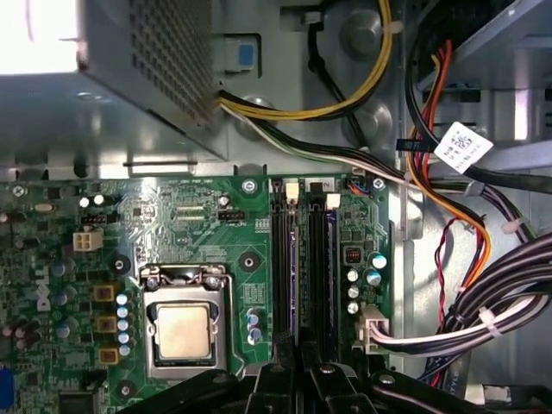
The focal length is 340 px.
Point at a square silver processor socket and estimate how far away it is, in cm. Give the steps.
Pixel: (183, 338)
Opposite edges: (183, 304), (184, 359)
Size in pixels = sqrt((184 - 183)^2 + (359 - 304)^2) = 55 px
Physical size: about 3.2 cm
Depth = focal length * physical size / size in pixels = 340 * 3.2 / 55 = 19.8 cm
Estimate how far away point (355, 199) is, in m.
0.193
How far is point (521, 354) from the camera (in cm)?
21.0
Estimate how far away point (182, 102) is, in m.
0.109
